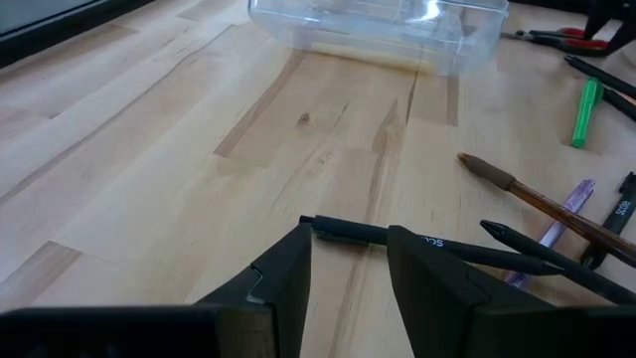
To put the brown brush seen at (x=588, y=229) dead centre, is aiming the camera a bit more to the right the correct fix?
yes
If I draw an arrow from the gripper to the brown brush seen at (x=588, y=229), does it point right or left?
right
